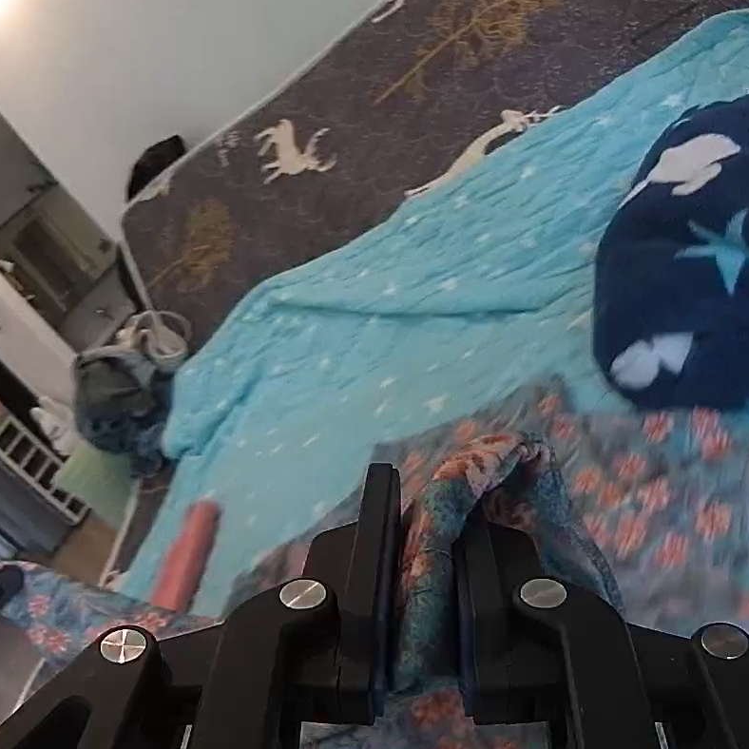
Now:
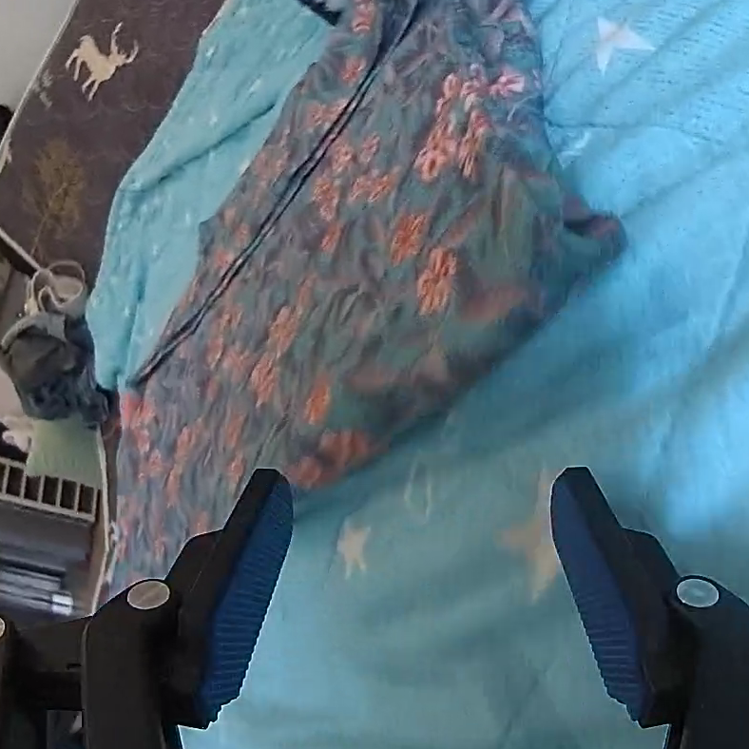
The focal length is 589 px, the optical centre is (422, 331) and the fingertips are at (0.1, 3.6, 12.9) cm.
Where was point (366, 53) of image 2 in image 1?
[647, 459]
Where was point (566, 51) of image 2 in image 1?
out of view
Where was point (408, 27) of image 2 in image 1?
[690, 457]
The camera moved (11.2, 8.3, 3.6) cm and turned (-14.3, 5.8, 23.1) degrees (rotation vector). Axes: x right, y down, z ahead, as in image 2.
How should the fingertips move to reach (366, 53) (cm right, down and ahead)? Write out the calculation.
Same point in image 1: (647, 459)
Lens distortion: too large to triangulate
Depth by eye ~ 26.5 cm
Right of the camera ~ -2.8 cm
Down from the camera ~ -13.6 cm
Offset = (right, down, depth) - fingertips = (-2.8, -13.6, 26.5) - (0.1, 3.6, 12.9) = (-2.9, -17.2, 13.6) cm
Between the fingers? no
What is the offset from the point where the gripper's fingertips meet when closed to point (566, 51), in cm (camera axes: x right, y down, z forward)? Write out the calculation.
Same point in image 1: out of view, so can't triangulate
Depth by eye ~ 18.5 cm
Right of the camera ~ 5.0 cm
Down from the camera ~ -9.8 cm
Offset = (right, down, depth) - fingertips = (5.0, -9.8, 18.5) - (0.1, 3.6, 12.9) = (4.9, -13.4, 5.6) cm
Between the fingers? no
